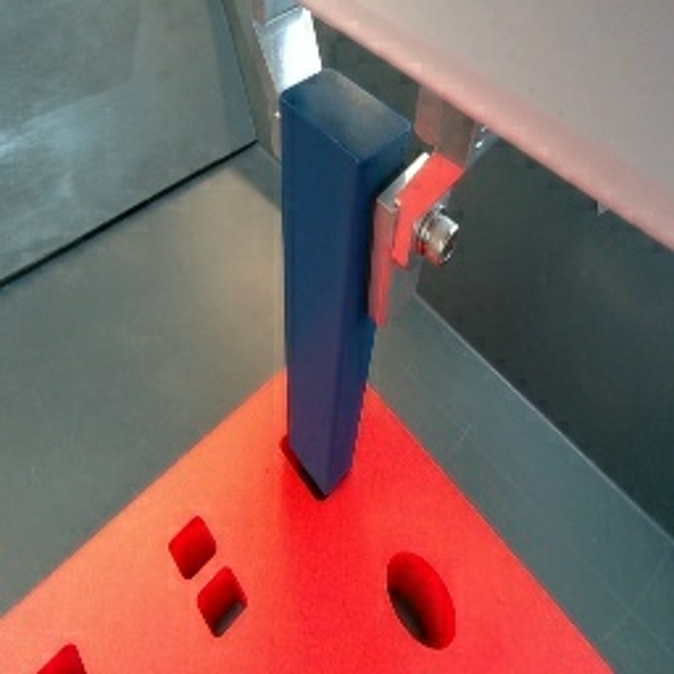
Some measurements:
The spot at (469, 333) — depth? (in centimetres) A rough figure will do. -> 33 cm
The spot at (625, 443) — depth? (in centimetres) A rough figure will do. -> 28 cm
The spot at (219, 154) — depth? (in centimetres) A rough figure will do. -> 43 cm
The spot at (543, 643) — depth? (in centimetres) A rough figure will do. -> 19 cm
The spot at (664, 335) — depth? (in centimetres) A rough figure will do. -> 25 cm
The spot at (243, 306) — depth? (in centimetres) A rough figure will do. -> 34 cm
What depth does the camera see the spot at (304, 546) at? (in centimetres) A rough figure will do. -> 20 cm
